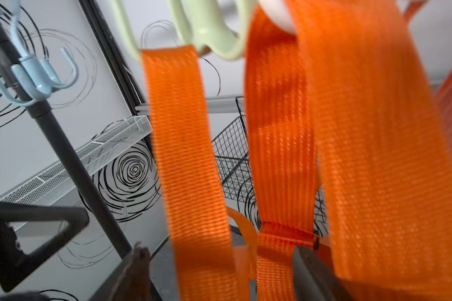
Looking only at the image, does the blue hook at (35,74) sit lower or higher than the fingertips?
higher
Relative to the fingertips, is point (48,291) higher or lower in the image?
lower
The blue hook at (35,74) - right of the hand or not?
no
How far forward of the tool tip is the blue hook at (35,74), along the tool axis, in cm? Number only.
19.6
